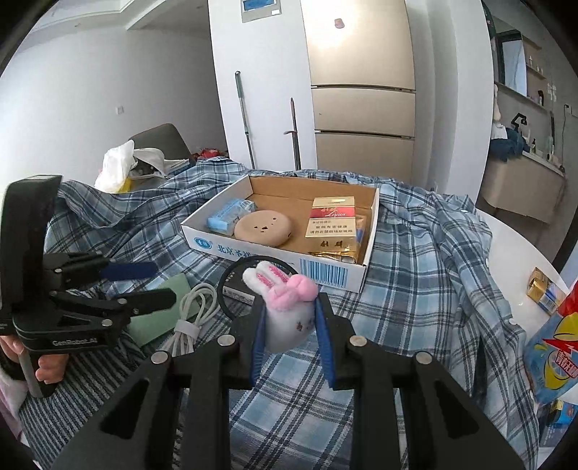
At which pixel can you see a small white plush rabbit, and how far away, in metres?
[285,307], 0.103 metres

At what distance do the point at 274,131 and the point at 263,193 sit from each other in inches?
56.63

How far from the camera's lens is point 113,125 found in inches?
63.77

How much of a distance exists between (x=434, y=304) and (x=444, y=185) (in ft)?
4.066

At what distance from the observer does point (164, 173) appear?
1.576ft

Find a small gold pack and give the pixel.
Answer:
(544,291)

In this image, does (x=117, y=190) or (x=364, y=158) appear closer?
(x=117, y=190)

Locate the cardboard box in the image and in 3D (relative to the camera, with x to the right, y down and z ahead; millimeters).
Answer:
(285, 255), at (-3, 14, 224)

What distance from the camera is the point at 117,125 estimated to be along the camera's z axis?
1.671 m

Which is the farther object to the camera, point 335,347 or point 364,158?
point 364,158

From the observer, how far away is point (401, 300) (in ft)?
0.668

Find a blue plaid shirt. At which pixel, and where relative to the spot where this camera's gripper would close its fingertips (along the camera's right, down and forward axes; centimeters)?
[434,260], offset (17.5, -1.3, 9.7)

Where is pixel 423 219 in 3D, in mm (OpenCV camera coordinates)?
(206, -33, 293)

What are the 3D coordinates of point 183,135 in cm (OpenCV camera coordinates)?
(-148.0, -149.9, 262.2)

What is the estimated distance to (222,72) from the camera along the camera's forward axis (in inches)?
54.65

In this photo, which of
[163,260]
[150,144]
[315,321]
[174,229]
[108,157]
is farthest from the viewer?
[150,144]

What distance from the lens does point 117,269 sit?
158 mm

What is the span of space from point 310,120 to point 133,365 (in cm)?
169.2

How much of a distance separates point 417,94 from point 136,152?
1.612 meters

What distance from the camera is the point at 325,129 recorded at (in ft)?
3.394

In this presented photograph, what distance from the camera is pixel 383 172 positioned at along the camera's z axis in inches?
41.57
